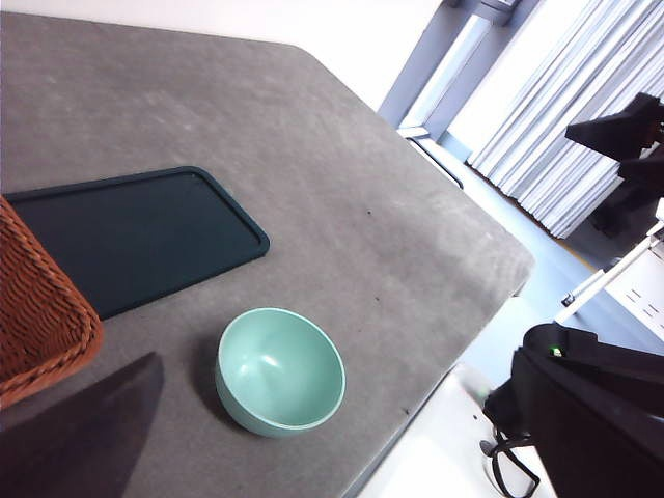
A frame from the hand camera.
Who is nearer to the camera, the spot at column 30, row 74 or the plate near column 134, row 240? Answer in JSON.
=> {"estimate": "plate near column 134, row 240"}
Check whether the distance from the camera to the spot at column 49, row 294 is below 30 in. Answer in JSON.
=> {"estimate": true}
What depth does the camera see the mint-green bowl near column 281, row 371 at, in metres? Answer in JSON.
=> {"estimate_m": 0.465}
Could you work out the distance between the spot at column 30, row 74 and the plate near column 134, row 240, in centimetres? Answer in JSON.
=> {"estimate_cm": 30.5}
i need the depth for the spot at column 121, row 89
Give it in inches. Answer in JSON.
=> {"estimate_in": 26.9}
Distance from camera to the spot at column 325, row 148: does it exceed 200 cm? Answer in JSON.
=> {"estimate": false}
